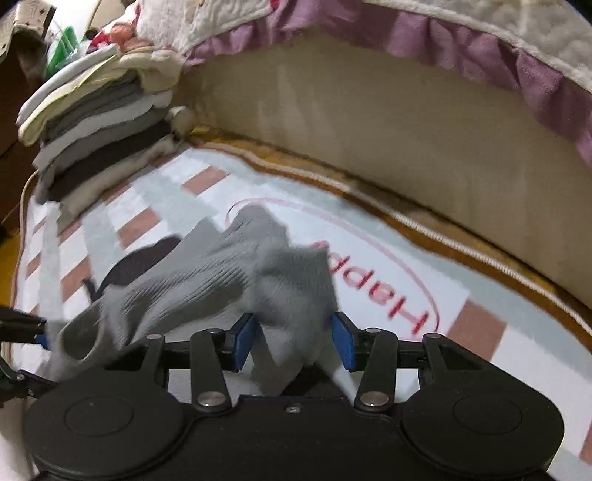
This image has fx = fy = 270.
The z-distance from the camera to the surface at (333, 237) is 270 mm.
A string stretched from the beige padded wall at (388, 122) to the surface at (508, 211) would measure 151 mm.
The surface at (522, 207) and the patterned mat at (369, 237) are 155 mm apart.
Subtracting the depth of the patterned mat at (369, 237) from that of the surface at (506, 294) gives -77 mm.
